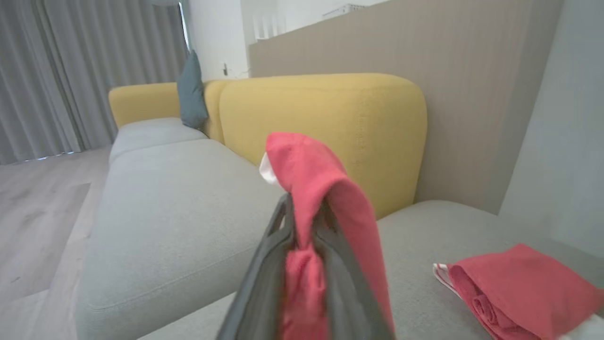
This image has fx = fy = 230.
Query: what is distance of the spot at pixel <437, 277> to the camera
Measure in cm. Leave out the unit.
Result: 35.7
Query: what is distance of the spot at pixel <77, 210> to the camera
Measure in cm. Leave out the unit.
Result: 135.0
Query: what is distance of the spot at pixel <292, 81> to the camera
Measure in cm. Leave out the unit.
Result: 78.6
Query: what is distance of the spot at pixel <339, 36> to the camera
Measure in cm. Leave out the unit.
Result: 88.8
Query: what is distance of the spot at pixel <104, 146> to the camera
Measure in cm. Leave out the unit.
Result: 273.7
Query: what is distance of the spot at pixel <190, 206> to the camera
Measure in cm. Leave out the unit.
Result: 61.5
